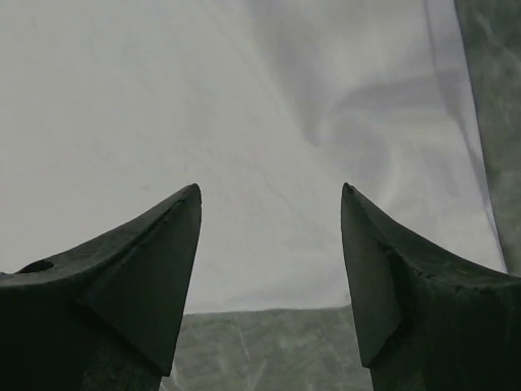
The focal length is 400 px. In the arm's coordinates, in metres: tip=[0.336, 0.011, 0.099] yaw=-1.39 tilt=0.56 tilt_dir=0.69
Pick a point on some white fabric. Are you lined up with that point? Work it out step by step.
White fabric: pixel (183, 67)
Where the gripper would land: (319, 123)
Error right in the image: about -0.082 m
Error up in the image: about 0.027 m
Image right, in the arm's axes = (cos(yaw), sin(yaw)) = (cos(-1.39), sin(-1.39)) = (0.180, -0.984)
Image up, in the arm's axes = (-sin(yaw), cos(yaw)) = (0.984, 0.180)
Move = error right * image right + error up * image up = -0.082 * (0.180, -0.984) + 0.027 * (0.984, 0.180) = (0.012, 0.086) m
Goal = tip + move = (0.336, 0.011) + (0.012, 0.086) = (0.348, 0.097) m
Length of the move = sqrt(0.012^2 + 0.086^2) = 0.087 m
Lined up (within 0.02 m)? 0.087 >= 0.02, so no
